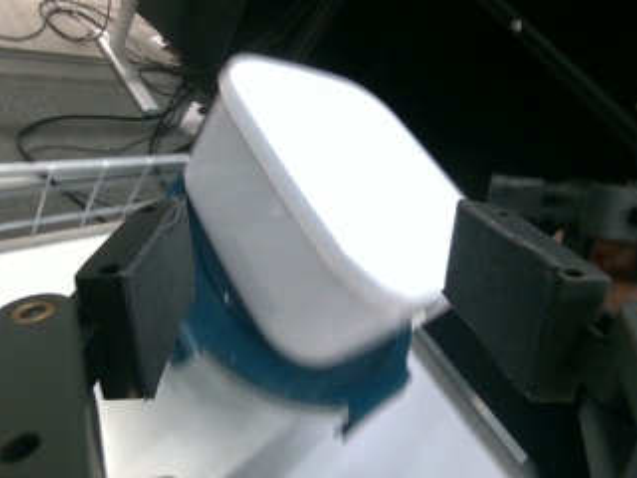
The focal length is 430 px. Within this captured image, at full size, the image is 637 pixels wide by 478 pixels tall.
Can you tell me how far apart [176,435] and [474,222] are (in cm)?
17.3

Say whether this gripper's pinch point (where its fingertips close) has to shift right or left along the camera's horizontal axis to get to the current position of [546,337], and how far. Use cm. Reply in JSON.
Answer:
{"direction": "right", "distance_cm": 4.1}

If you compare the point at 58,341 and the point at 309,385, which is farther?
the point at 309,385

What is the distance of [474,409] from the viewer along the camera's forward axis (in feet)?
2.232

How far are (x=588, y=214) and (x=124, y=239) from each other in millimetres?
232

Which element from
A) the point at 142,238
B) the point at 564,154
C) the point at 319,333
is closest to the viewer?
the point at 142,238

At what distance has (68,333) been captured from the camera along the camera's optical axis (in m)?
0.062

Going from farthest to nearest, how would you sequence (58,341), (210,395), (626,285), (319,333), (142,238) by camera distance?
(626,285) > (210,395) > (319,333) > (142,238) > (58,341)

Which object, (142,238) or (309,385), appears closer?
(142,238)

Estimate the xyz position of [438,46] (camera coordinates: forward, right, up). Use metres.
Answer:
(1.219, 0.333, 0.535)

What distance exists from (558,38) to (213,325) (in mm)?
1250

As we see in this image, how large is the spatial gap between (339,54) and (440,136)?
1.376ft

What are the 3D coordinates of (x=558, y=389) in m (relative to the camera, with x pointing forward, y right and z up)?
(0.081, 0.043, -0.027)

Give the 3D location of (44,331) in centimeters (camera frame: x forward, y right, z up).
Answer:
(6.2, -4.1, -1.4)

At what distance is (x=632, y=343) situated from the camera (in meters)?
0.065

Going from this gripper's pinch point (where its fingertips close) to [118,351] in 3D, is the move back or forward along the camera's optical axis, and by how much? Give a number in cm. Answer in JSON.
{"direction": "back", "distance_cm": 3.4}

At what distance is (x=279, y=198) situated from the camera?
16.5 cm

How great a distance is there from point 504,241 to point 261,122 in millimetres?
110

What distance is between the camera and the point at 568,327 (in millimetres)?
76

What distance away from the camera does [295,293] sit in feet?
0.551

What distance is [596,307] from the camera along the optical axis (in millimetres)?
75

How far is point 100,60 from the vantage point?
5.615 feet

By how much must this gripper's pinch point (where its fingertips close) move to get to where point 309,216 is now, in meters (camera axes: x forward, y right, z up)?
(0.047, -0.002, 0.004)

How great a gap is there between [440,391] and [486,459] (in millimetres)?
104

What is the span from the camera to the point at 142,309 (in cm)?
7.6

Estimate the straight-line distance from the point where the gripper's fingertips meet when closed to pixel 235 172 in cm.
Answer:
8.2

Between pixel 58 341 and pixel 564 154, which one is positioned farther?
pixel 564 154
